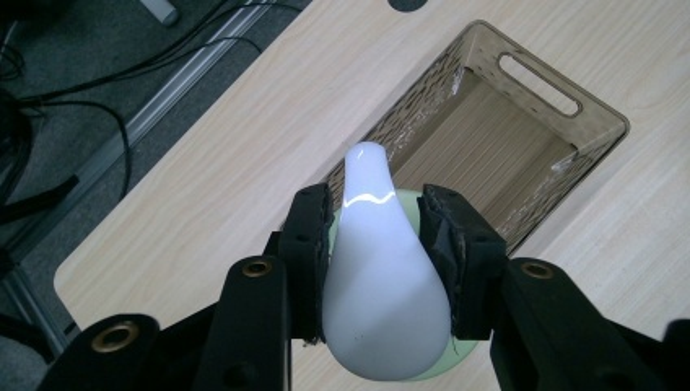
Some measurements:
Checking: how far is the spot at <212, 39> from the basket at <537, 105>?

I'd say 1163mm.

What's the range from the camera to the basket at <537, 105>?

336mm or so.

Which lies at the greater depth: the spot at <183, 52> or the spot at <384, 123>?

That's the spot at <183, 52>.

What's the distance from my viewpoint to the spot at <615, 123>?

It's roughly 278mm from the lens.

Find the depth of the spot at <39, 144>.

The depth is 1270mm.

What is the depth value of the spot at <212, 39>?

The depth is 1201mm.

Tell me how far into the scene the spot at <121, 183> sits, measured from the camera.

Its depth is about 1182mm.

